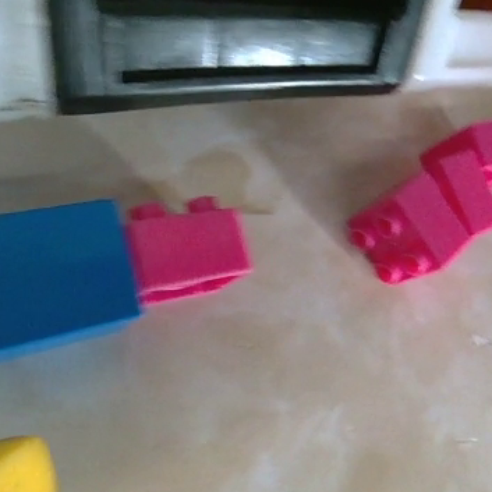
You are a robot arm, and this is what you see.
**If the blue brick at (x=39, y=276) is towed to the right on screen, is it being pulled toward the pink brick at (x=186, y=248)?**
yes

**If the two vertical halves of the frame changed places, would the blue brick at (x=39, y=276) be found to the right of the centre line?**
yes

